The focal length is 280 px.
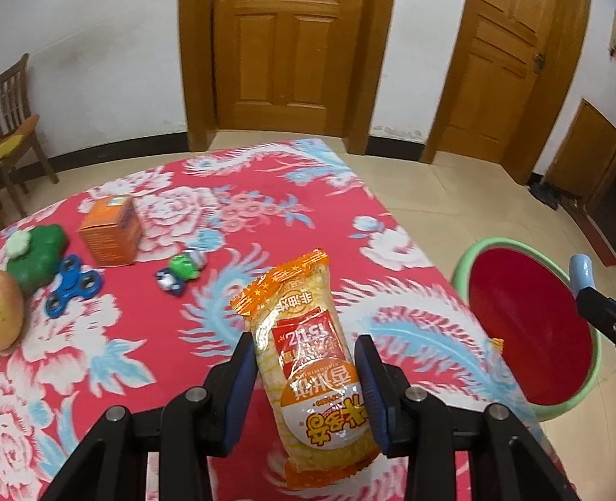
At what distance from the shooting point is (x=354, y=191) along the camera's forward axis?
319 mm

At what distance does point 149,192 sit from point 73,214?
114 mm

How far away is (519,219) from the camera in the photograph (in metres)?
1.325

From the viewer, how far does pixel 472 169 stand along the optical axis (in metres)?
1.626

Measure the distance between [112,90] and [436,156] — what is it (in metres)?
1.981

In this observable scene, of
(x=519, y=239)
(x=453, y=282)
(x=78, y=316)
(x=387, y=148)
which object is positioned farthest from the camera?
(x=387, y=148)

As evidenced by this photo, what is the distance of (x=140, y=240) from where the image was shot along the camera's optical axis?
24.2 centimetres

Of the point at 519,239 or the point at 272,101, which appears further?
the point at 272,101

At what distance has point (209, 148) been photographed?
4.853ft

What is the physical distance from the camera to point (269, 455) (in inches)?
5.38

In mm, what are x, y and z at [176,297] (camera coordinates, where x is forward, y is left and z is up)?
(207, 105, -37)

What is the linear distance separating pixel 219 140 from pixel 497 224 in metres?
1.629

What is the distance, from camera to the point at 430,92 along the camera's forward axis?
1233mm

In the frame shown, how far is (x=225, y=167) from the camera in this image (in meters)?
0.338

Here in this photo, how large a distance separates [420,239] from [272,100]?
1.144 m

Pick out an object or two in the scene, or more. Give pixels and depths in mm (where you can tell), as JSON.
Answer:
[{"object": "snack packet", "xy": [310, 368], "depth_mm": 100}, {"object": "tablecloth", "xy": [137, 350], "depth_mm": 173}, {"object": "basin", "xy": [595, 360]}]

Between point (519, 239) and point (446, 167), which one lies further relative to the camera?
point (446, 167)

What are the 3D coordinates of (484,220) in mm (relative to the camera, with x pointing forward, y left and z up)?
(1257, -909, 170)
